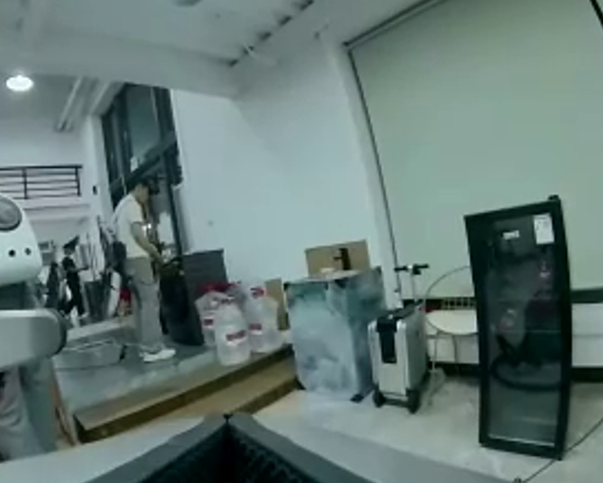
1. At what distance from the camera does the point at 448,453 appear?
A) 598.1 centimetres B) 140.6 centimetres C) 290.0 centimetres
B
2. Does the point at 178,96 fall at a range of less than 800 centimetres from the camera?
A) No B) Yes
B
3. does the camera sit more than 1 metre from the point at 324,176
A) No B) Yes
B
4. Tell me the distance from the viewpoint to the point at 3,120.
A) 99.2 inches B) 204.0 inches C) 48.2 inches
B
